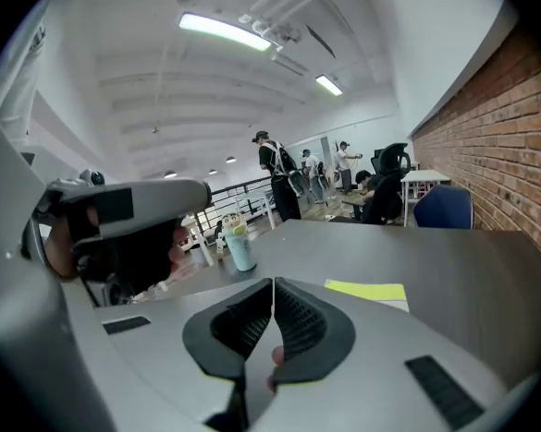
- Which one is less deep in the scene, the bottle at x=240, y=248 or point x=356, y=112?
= bottle at x=240, y=248
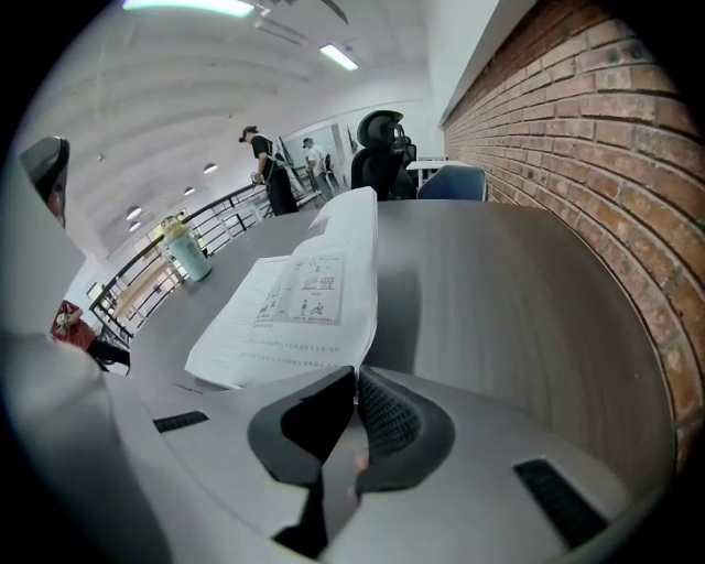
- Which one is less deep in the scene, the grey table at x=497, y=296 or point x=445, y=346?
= point x=445, y=346
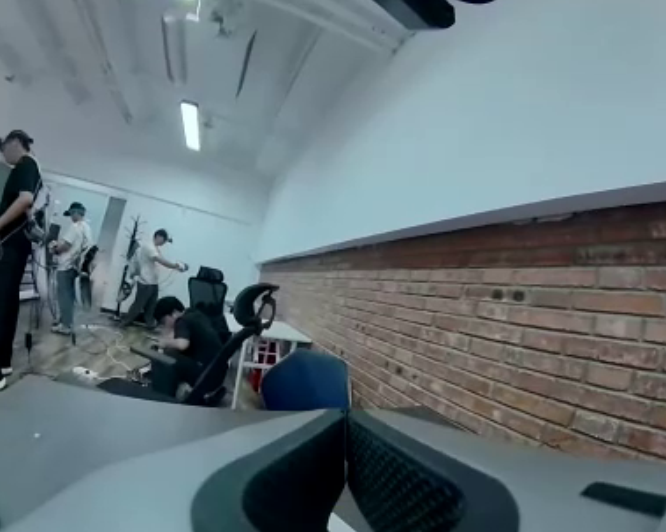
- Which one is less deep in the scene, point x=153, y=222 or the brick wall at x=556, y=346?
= brick wall at x=556, y=346
